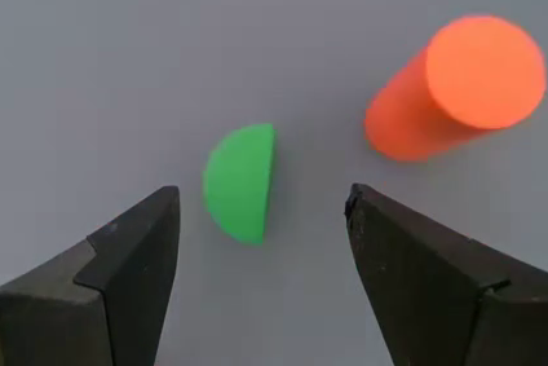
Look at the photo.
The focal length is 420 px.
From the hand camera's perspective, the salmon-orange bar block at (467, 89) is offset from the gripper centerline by 3.2 cm up.
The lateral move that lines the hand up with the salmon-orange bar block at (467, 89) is 4.8 cm to the right.
